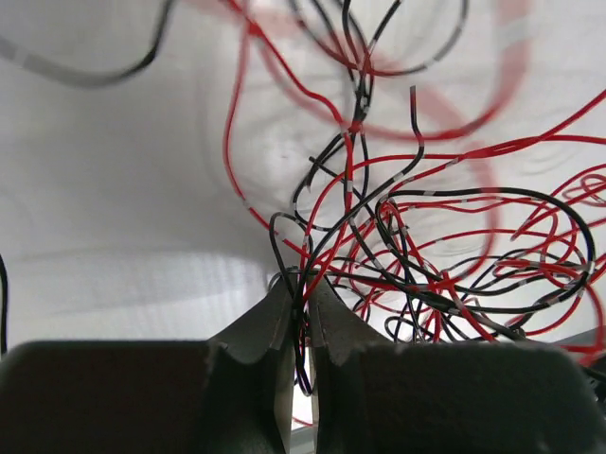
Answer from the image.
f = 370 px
Is the camera more than 200 mm away from the spot at (93, 57)?
(A) Yes
(B) No
B
Give me the depth of the spot at (174, 169).
(A) 250 mm
(B) 114 mm
(C) 548 mm
B
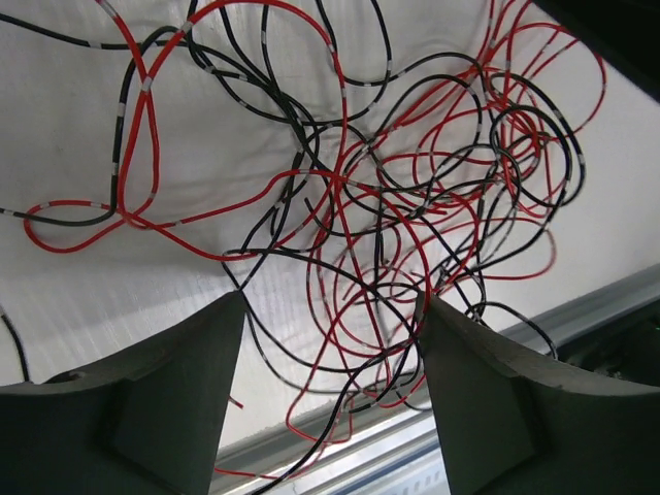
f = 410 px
Is the camera more than 690 mm away from the spot at (614, 262)?
(A) No
(B) Yes
A
Give me the depth of the spot at (616, 273).
(A) 595 mm
(B) 301 mm
(C) 1176 mm
B
